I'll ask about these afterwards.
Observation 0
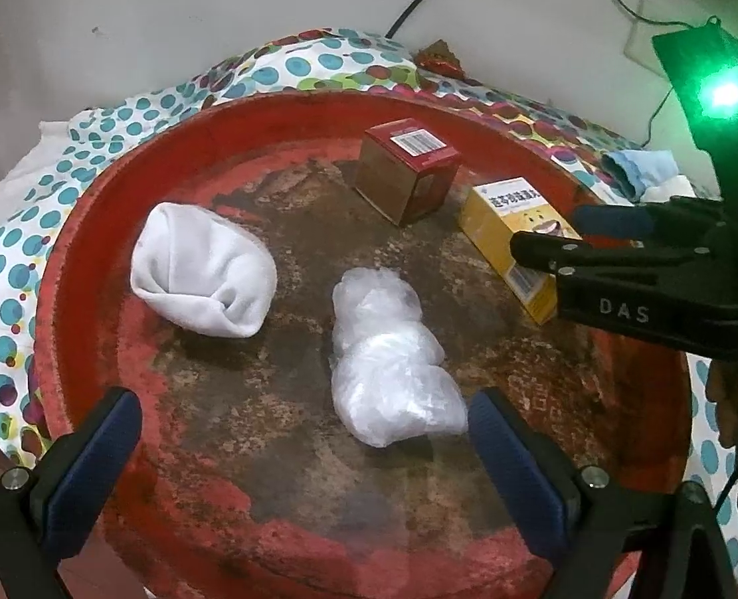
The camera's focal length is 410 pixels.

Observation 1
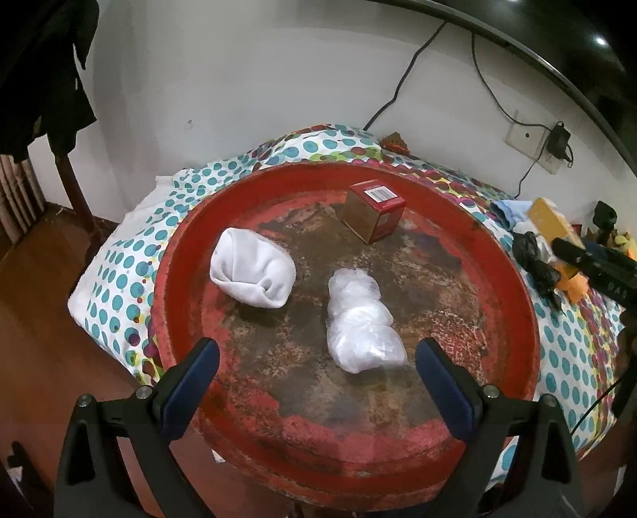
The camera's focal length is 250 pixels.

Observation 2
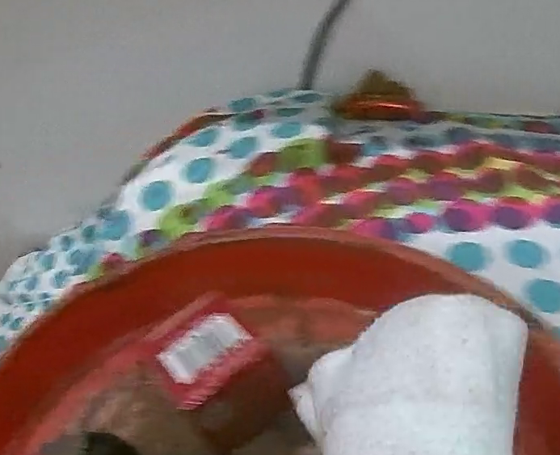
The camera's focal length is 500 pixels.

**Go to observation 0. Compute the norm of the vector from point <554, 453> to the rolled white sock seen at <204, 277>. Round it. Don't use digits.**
thirteen centimetres

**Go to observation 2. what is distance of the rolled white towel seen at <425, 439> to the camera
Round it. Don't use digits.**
eight centimetres

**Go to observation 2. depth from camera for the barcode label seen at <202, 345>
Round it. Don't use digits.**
twenty centimetres

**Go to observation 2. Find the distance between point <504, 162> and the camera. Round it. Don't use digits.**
thirty-two centimetres

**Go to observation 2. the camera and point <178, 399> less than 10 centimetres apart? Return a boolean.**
false

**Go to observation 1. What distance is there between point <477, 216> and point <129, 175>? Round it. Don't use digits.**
one hundred seven centimetres

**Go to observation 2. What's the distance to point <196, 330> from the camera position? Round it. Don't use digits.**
twenty centimetres

